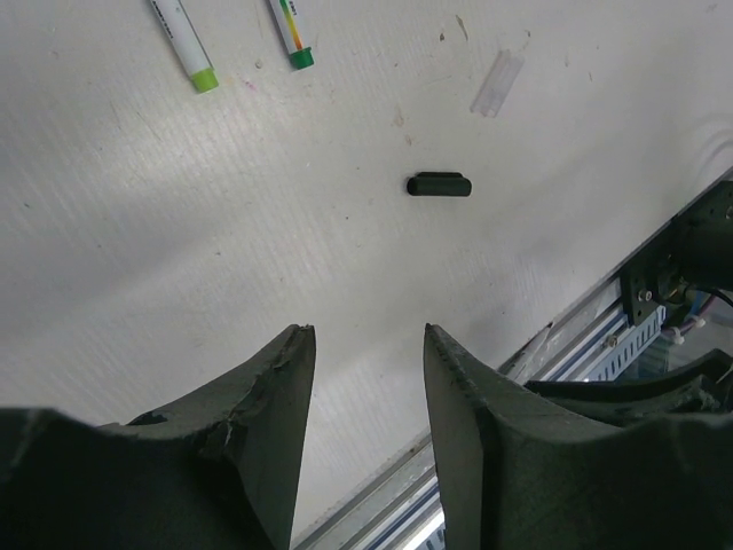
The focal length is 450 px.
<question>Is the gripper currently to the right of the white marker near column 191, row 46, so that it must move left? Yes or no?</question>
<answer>Yes</answer>
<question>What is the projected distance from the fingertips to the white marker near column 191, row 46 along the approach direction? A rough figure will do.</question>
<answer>Around 11cm</answer>
